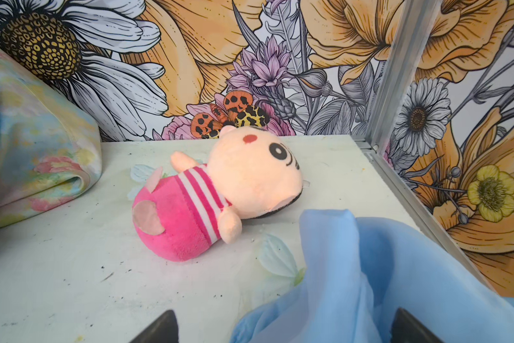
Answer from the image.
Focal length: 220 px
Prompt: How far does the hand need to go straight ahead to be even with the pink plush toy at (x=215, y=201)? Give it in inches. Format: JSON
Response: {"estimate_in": 4.9}

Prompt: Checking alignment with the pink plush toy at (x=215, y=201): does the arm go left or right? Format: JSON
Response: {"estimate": "left"}

